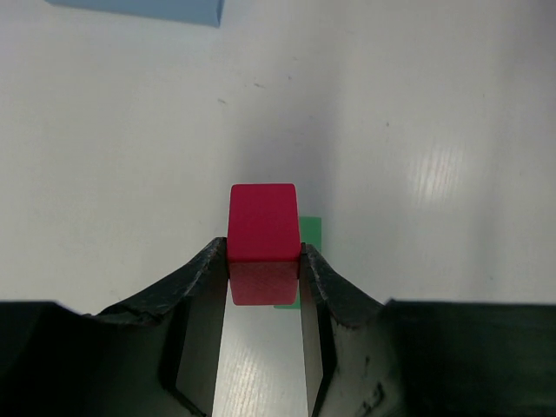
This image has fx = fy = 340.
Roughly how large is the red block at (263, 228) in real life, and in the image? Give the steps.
Actual size ≈ 5.8 cm
Edge pixels: (263, 184), (263, 304)
Size in the image = 304 - 184 = 120 px
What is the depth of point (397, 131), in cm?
31.1
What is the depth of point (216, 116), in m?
0.31
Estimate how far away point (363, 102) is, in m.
0.31
